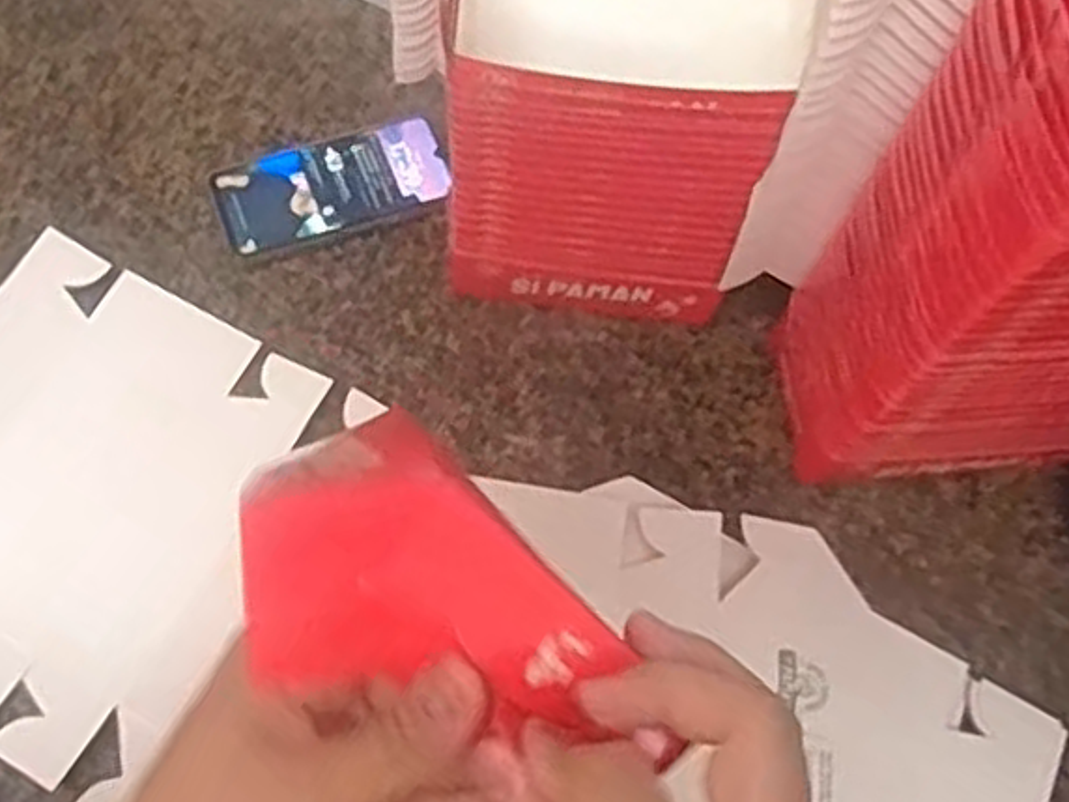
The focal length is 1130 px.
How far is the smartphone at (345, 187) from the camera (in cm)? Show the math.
Edges: (218, 218), (448, 162)
Actual size parallel to the image plane ≈ 16.7 cm
Size in pixels = sqrt((448 - 218)^2 + (218 - 162)^2) = 237 px
Distance from the camera = focal length * actual size / size in pixels = 1130 * 16.7 / 237 = 79.6 cm
